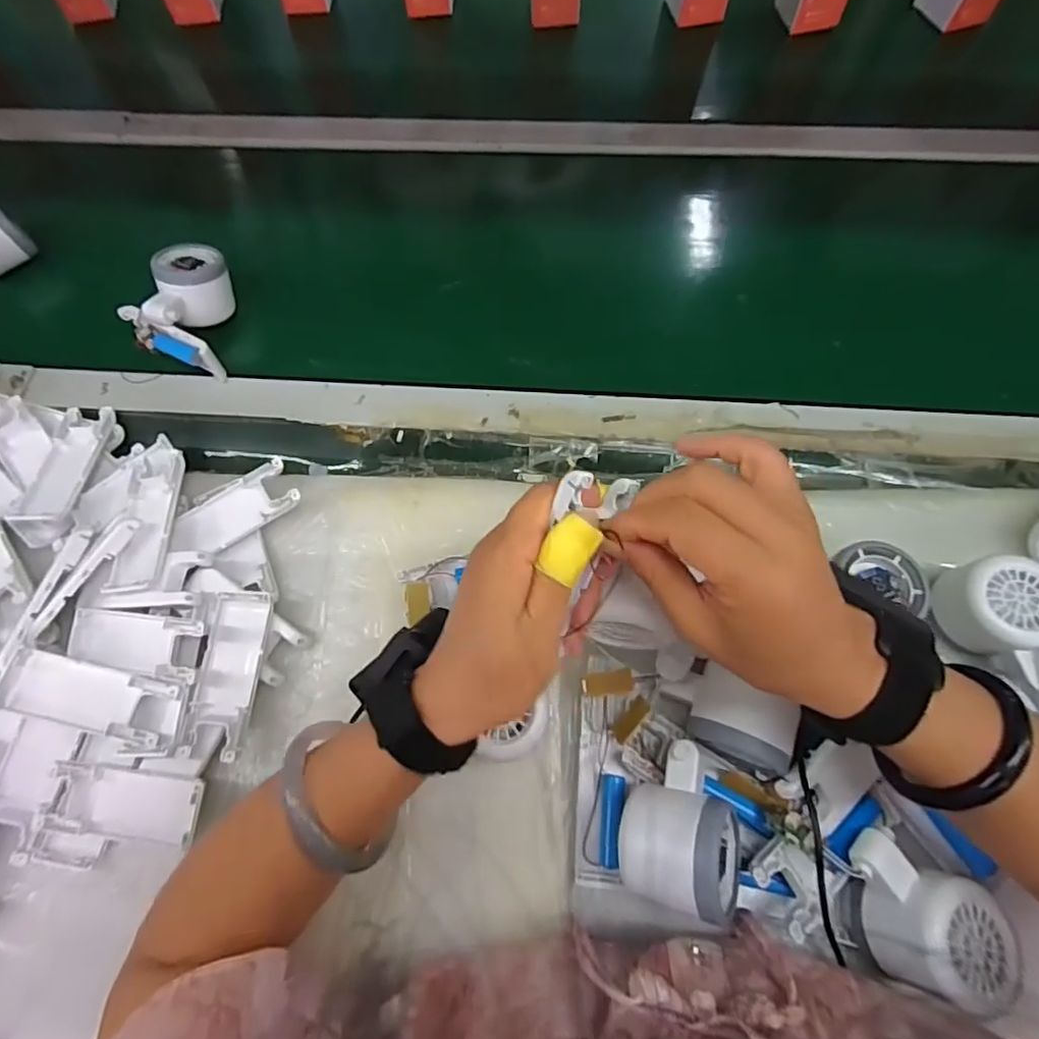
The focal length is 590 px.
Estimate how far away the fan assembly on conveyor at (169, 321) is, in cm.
51.5
